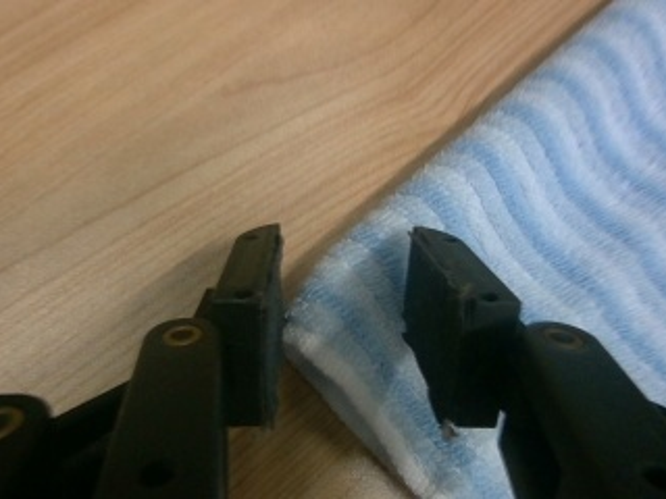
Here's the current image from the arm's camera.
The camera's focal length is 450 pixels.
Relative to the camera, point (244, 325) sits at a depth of 0.072 metres.
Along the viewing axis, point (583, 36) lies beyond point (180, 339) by 0.083 metres.
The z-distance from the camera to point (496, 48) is 0.150 metres.
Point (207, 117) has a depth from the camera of 0.124 metres.
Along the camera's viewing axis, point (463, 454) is 0.092 metres out.
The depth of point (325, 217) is 0.122 metres.
